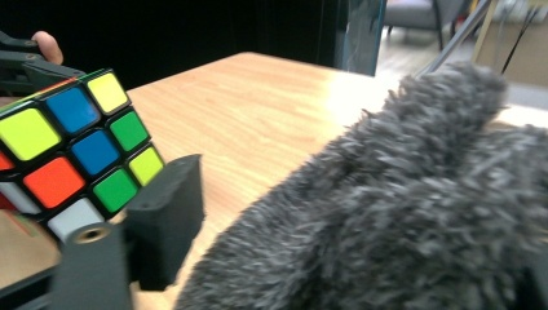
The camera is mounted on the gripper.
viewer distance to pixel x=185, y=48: 124 centimetres
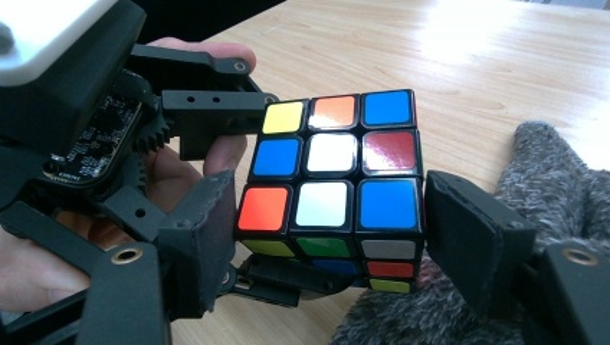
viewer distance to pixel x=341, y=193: 8 centimetres
